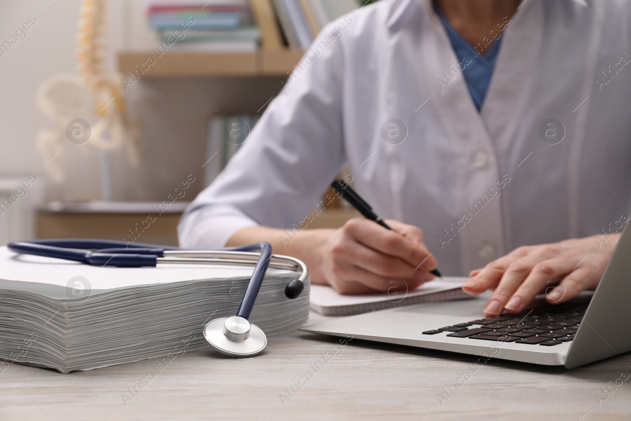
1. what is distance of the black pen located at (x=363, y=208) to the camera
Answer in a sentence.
The range from the camera to the black pen located at (x=363, y=208) is 86.4 cm.
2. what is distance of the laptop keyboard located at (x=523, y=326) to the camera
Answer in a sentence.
The range from the camera to the laptop keyboard located at (x=523, y=326) is 69.5 cm.
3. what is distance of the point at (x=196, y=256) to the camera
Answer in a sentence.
The range from the camera to the point at (x=196, y=256) is 77.6 cm.
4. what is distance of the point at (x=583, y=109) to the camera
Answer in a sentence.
The range from the camera to the point at (x=583, y=109) is 109.1 cm.
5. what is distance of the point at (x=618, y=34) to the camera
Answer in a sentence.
The range from the camera to the point at (x=618, y=34) is 110.4 cm.
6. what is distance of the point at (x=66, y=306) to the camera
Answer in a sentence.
The range from the camera to the point at (x=66, y=306) is 61.6 cm.
